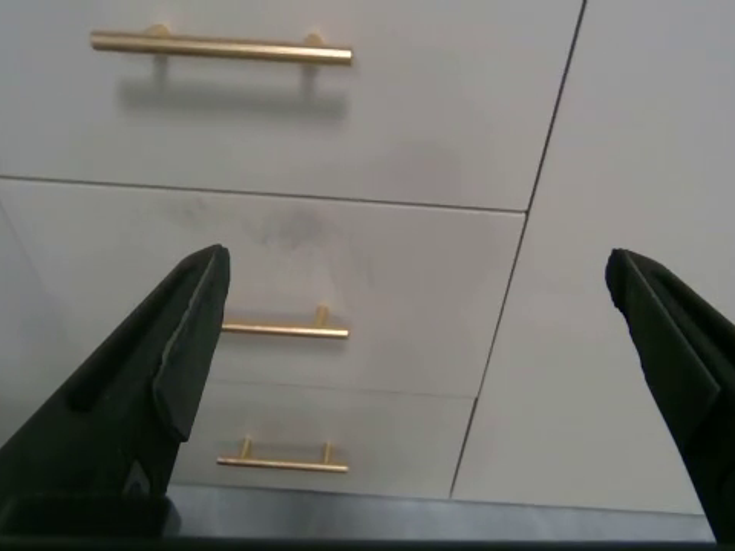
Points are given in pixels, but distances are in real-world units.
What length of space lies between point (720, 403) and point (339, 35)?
0.26 m

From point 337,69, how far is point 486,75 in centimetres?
8.8

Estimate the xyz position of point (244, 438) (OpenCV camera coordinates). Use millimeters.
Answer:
(-146, 194, 598)

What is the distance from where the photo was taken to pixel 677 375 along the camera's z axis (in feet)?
0.31

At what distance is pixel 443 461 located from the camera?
2.055 feet

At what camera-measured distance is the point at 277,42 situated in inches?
10.93

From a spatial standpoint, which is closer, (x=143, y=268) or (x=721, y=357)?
(x=721, y=357)

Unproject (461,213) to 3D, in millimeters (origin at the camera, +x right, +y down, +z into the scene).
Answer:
(69, -45, 362)

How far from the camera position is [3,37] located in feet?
0.94

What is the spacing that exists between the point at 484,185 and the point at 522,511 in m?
0.55

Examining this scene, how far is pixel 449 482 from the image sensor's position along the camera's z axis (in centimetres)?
67.1

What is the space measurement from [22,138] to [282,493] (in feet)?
1.86

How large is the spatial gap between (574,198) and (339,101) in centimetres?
17.7

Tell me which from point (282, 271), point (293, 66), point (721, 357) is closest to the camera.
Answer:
point (721, 357)

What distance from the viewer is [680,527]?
67.3 centimetres

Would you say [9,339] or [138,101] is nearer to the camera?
[138,101]

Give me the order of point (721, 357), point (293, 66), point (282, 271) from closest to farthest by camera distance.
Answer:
1. point (721, 357)
2. point (293, 66)
3. point (282, 271)

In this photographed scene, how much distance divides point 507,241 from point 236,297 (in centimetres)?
22.7

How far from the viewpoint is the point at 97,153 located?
0.34 m

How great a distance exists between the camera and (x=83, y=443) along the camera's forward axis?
0.243 ft

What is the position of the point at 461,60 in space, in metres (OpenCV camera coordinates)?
(0.055, -0.125, 0.288)

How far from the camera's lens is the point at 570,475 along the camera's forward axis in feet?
2.12
